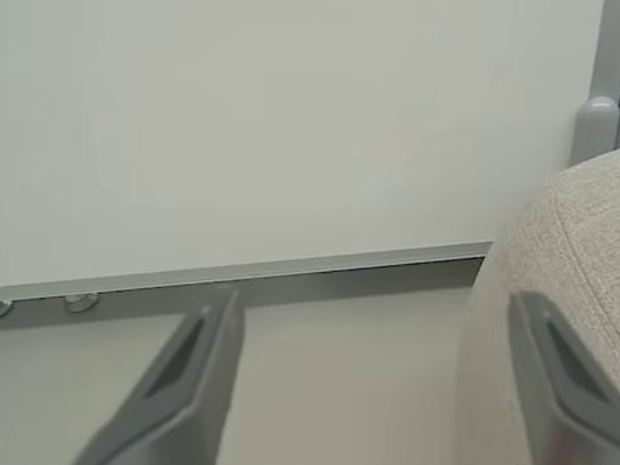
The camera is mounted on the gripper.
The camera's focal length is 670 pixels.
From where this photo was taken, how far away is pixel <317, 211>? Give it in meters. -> 0.666 m from the camera.
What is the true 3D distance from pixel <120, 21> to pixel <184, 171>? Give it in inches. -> That's roughly 5.8 in.
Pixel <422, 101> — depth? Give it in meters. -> That's 0.598 m.
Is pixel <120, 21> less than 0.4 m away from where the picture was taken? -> no
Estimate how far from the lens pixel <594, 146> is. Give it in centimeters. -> About 61.2 cm.
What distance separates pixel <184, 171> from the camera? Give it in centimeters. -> That's 63.8 cm.
